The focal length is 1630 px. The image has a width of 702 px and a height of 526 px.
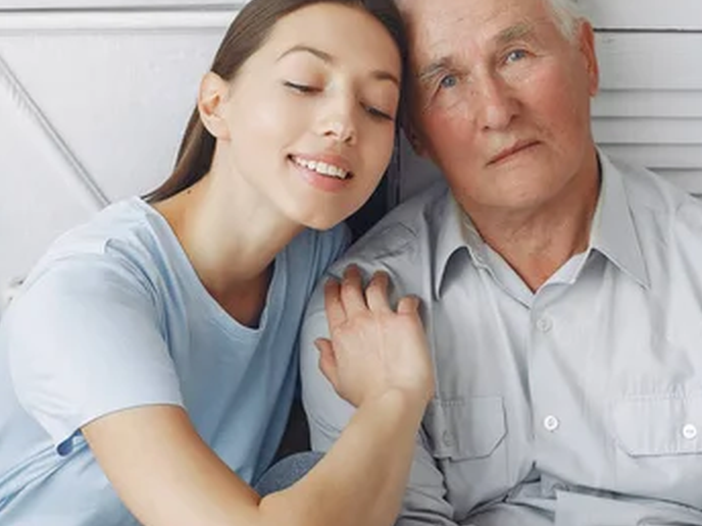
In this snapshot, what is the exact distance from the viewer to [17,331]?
1.76m

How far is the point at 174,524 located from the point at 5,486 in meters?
0.38

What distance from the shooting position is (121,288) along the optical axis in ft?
5.66

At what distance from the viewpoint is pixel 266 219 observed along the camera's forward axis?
1848 millimetres

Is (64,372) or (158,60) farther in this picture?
(158,60)

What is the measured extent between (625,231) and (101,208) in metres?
0.68

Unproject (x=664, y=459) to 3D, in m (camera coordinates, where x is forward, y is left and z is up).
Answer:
(1.93, -0.37, -0.23)

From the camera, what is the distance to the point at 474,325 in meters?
1.95

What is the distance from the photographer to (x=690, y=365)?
1.91m

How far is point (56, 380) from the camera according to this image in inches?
66.5

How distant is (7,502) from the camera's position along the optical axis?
75.2 inches

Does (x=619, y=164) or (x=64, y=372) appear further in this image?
(x=619, y=164)

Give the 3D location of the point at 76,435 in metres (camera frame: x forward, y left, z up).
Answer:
(1.81, 0.30, -0.19)

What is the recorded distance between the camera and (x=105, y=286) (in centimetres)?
171

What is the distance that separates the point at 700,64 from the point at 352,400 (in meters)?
0.62

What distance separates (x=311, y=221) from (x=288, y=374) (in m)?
0.27

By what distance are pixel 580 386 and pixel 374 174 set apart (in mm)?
360

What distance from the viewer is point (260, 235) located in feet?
6.10

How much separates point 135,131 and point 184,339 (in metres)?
0.35

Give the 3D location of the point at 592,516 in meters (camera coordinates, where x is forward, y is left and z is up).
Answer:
(1.93, -0.29, -0.30)
